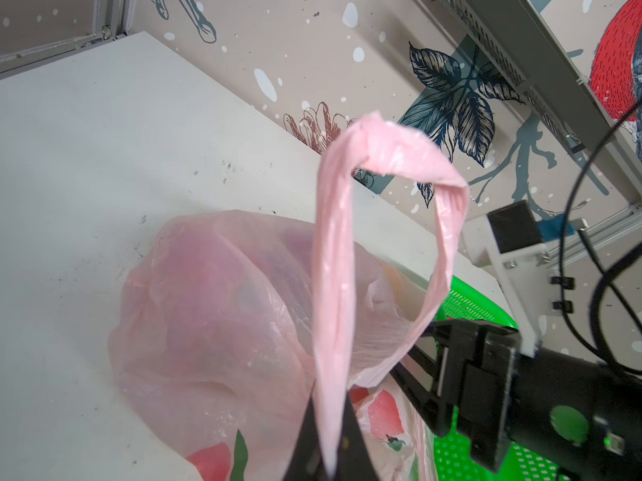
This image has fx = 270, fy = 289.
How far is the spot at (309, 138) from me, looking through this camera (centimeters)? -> 64.0 cm.
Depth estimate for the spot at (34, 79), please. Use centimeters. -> 31.8 cm.
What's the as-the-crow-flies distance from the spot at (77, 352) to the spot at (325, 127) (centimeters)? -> 56.0 cm.
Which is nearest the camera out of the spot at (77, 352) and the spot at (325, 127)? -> The spot at (77, 352).
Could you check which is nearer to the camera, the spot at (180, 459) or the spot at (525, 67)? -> The spot at (180, 459).
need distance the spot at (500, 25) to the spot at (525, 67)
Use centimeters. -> 7.4 cm.
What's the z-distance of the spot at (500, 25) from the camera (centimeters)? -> 35.7 cm.
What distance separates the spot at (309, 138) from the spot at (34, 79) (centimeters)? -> 44.7 cm.
